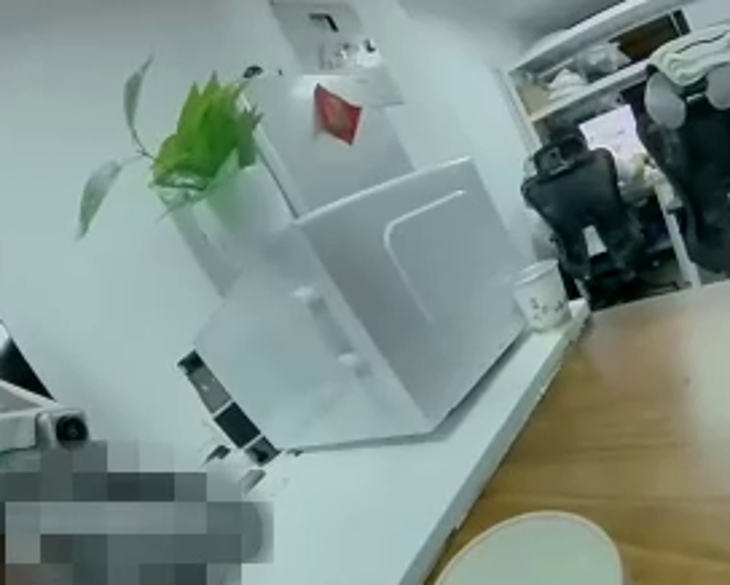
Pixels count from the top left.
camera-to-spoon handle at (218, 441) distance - Not in this picture
estimated depth of the container at (522, 578) - 0.11 m
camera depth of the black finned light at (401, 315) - No black finned light in view
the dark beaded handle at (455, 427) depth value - Dark beaded handle not found
